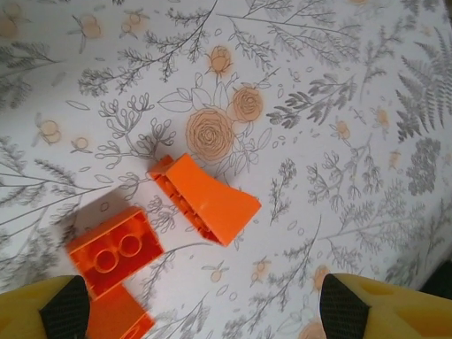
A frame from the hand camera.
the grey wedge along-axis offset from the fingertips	not in the image
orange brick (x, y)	<115, 250>
